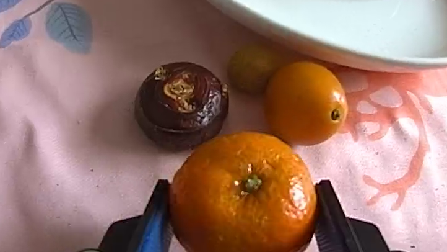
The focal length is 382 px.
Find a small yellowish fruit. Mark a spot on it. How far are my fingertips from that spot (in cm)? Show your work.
Where the fingertips would meet: at (241, 190), depth ≈ 13.1 cm
Small yellowish fruit: at (252, 68), depth ≈ 17.1 cm
Forward = object depth − fingertip depth = 17.1 − 13.1 = 4.0 cm
Right of the fingertips ≈ 0.5 cm
Down from the fingertips ≈ -4.5 cm
Straight-line distance = √(forward² + right² + down²) = √(4.0² + 0.5² + (-4.5)²) = 6.0 cm
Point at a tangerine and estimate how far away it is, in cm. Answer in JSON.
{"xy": [244, 204], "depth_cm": 9.9}
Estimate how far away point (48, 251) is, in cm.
12.4
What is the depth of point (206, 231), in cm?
9.7
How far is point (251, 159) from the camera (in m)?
0.11
